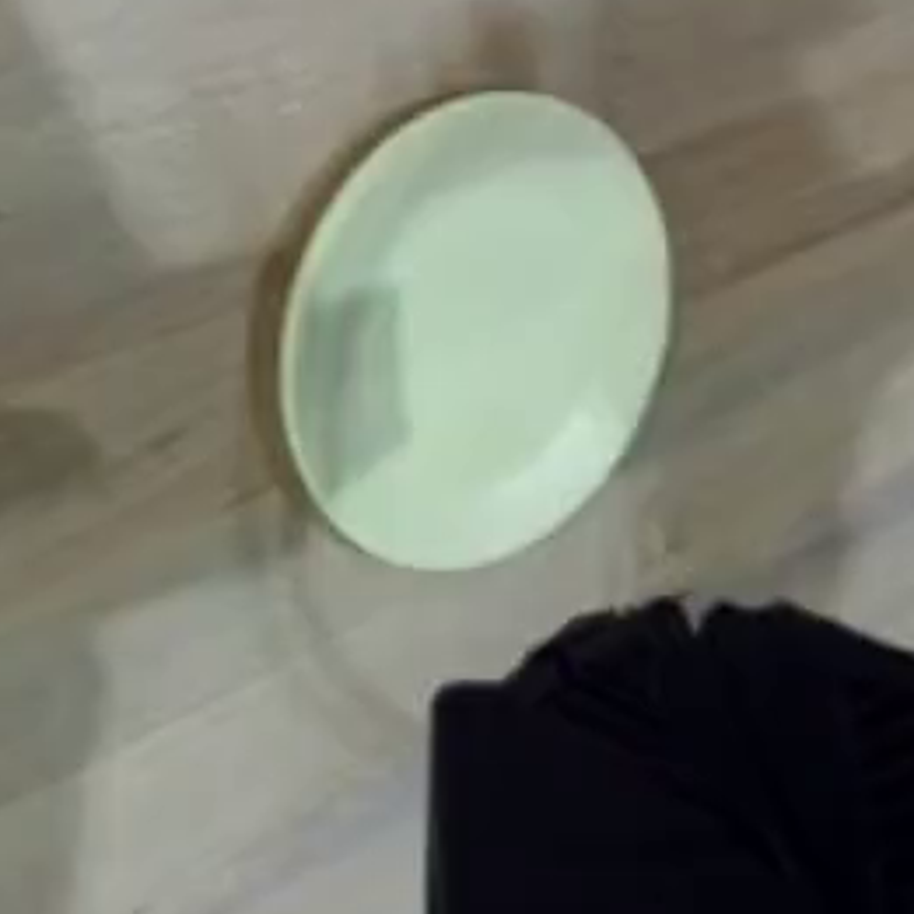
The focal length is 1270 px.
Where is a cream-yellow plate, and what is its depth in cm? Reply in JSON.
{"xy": [478, 299], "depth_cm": 30.4}
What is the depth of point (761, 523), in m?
0.40
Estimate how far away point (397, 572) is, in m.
0.32
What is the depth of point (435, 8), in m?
0.27
